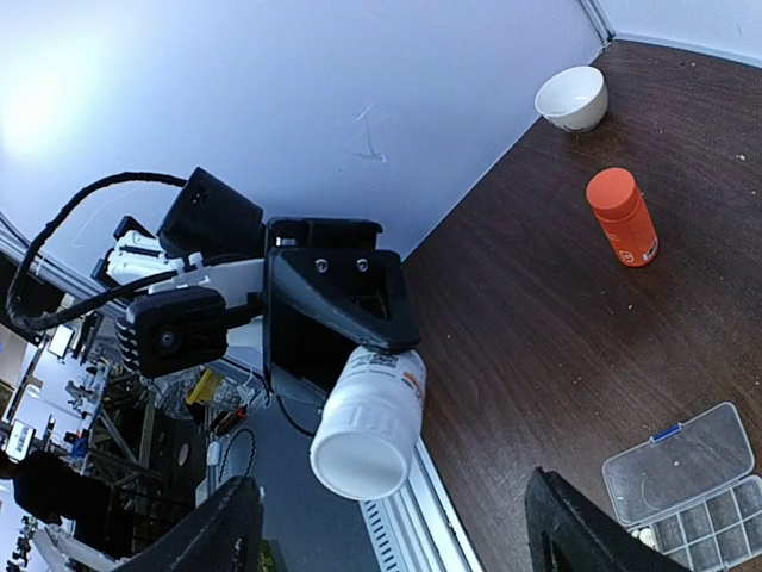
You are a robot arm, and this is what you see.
If y grows downward from the top of the photo, does the orange bottle at (614,197) have a bigger y than the box lid?
Answer:
no
To get the box lid out of the picture by the longest sideways route, do I slide it left or right?
Answer:
left
To push the box lid off the farther of the photo's left and right edges, which side of it do I poke, right or left?
Answer:
right
In top-left-origin pixel coordinates, is the y of the orange bottle at (614,197) minus the y of the box lid negative or positive?
Answer:
negative
